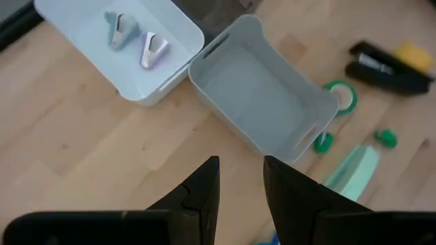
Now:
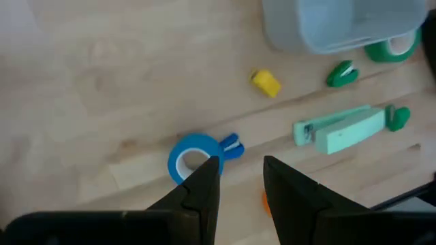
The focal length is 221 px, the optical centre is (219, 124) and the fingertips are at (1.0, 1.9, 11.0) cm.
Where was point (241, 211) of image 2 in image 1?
out of view
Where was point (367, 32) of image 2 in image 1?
[317, 114]
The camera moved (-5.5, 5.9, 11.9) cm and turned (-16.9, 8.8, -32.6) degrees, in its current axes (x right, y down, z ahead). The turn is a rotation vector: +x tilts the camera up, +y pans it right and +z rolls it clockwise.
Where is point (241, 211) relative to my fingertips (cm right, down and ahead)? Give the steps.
In image 1: out of view, so can't triangulate
Depth ≈ 32.2 cm
Right of the camera = (x - centre x) · depth / focal length = (241 - 219) · 32.2 / 221 = 3.2 cm
Down from the camera = (y - centre y) · depth / focal length = (211 - 124) · 32.2 / 221 = 12.7 cm
Offset = (right, down, depth) - fingertips = (3.2, 12.7, 32.2) - (1.0, 1.9, 11.0) = (2.2, 10.8, 21.2) cm
Between the fingers? no
